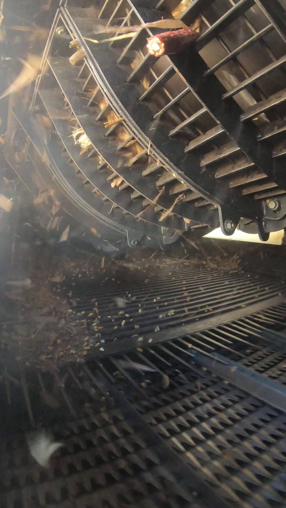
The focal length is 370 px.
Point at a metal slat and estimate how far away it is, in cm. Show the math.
Pixel: (240, 49)
Edges: (204, 75), (272, 25)
Span in pixels = sqrt((272 - 204)**2 + (75 - 25)**2) = 84 px
Real span ~ 12.2 cm
Distance from the camera = focal length * real span / span in pixels = 370 * 12.2 / 84 = 53.7 cm
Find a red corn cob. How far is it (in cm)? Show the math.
Pixel: (171, 41)
Edges: (147, 49), (199, 33)
Span in pixels = sqrt((199 - 147)**2 + (49 - 33)**2) = 54 px
Real span ~ 8.1 cm
Distance from the camera = focal length * real span / span in pixels = 370 * 8.1 / 54 = 55.5 cm
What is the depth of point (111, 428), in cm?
54.2
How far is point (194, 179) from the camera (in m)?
0.80
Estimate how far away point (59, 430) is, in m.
0.54
